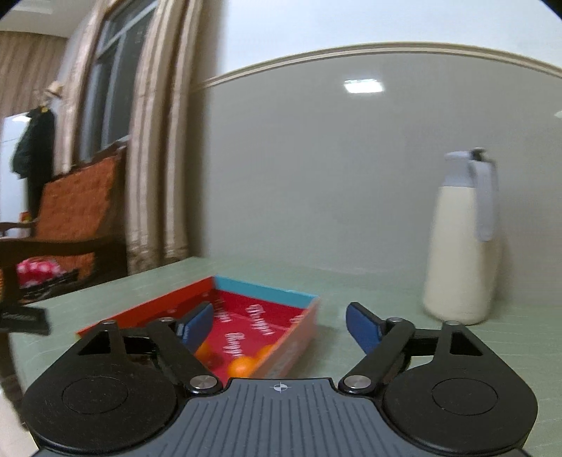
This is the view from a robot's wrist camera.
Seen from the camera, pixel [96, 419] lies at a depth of 3 cm.
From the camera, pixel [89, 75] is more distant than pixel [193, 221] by 57 cm.
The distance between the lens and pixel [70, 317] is 30 cm.
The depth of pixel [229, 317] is 37 cm.
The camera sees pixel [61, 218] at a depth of 102 cm.
